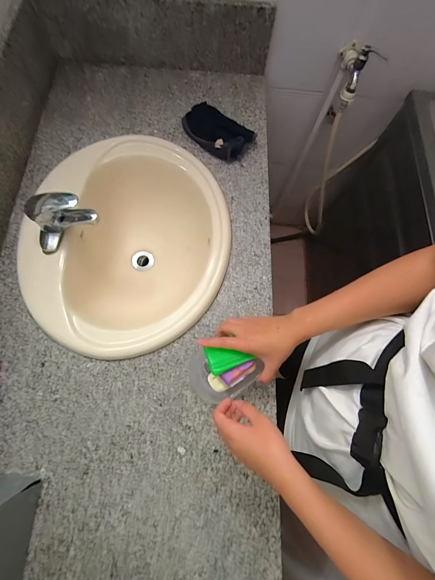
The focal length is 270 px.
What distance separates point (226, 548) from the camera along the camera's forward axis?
17.51 inches

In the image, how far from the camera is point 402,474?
260 mm

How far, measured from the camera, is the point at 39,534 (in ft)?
1.438

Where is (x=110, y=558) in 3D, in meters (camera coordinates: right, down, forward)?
(-0.174, 0.433, 0.434)

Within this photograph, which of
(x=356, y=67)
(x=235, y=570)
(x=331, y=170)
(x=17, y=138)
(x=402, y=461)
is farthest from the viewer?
(x=331, y=170)

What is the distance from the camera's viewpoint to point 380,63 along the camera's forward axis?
733 millimetres

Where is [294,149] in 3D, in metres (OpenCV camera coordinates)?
(0.298, -0.543, 1.042)

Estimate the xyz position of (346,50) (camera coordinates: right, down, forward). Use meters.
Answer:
(0.343, -0.634, 0.712)

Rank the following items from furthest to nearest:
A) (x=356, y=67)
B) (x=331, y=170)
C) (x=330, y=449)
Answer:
(x=331, y=170) > (x=356, y=67) > (x=330, y=449)

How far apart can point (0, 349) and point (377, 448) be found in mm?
642

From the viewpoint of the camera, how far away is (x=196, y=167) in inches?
26.05

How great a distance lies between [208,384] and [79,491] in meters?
0.281

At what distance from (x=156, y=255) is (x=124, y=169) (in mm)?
229

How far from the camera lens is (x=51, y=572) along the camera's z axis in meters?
0.426

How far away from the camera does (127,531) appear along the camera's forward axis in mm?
446

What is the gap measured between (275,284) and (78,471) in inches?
43.43

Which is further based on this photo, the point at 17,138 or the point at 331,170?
the point at 331,170

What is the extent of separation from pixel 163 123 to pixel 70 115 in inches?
9.69

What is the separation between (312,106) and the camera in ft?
2.891

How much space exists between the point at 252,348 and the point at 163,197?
480mm

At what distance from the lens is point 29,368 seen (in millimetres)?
516

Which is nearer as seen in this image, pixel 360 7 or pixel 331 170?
pixel 360 7

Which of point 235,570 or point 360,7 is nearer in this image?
point 235,570
